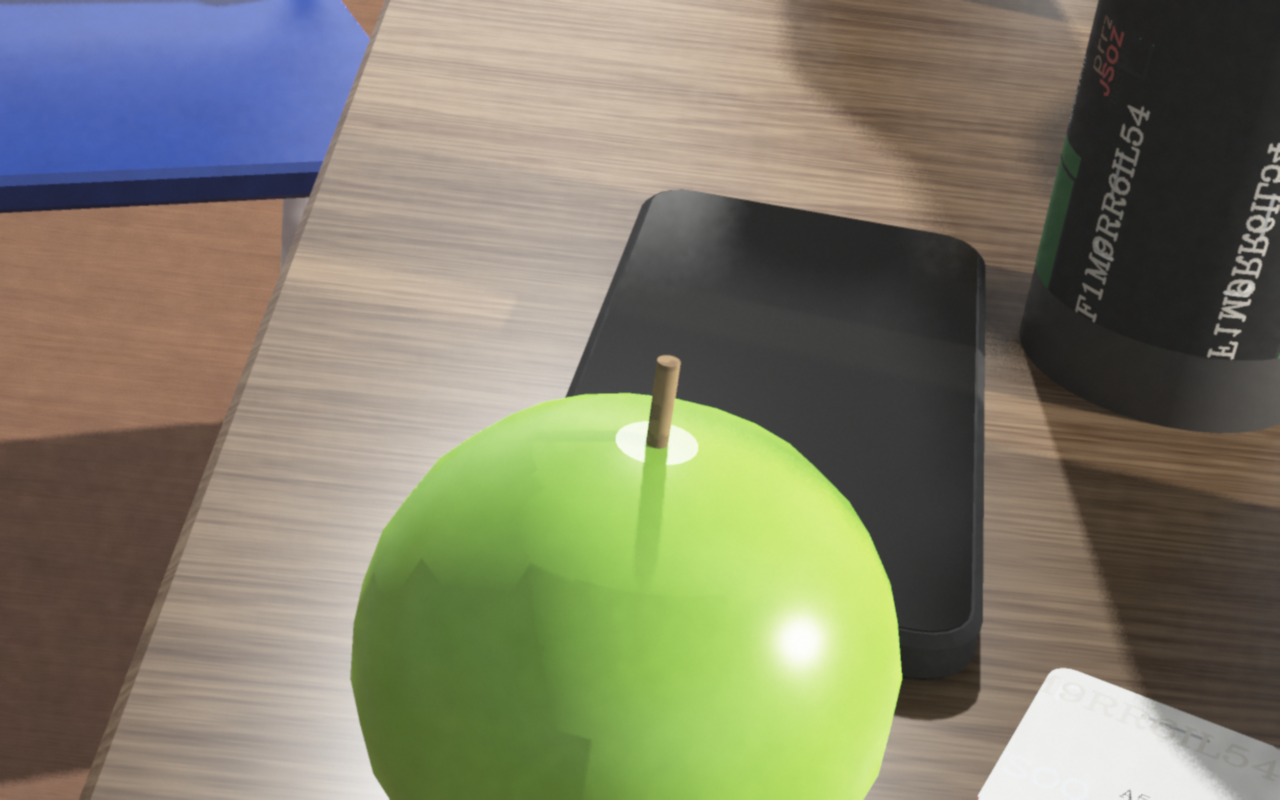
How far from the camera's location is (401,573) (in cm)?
21.3

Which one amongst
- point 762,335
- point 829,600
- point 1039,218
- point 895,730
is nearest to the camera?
point 829,600

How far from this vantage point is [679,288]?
36.2 cm

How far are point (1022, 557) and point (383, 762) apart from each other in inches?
5.20

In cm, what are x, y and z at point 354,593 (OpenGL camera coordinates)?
(-4.1, -2.8, -28.3)

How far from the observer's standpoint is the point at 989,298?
394 mm

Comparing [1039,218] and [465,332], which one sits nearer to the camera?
[465,332]

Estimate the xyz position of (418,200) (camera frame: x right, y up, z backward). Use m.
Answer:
(-0.045, 0.040, -0.402)

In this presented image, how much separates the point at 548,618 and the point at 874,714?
0.129 feet

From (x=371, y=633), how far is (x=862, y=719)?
5.4 cm

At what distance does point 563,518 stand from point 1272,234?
17.9 centimetres

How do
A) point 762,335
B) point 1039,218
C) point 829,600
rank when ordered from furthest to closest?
point 1039,218 > point 762,335 > point 829,600

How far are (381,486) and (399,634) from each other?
0.329ft

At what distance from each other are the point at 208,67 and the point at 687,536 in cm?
152.5

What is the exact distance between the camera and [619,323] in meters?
0.347

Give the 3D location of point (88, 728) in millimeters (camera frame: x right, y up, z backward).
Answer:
(-448, -267, -1613)

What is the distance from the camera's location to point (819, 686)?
20.6 centimetres

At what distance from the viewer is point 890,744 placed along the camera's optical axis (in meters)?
0.268

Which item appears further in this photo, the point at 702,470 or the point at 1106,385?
the point at 1106,385

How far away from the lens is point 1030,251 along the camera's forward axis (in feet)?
1.367

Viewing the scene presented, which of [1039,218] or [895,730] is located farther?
[1039,218]

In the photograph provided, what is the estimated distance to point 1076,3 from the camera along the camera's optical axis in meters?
0.576

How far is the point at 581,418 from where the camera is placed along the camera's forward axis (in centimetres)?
22.0
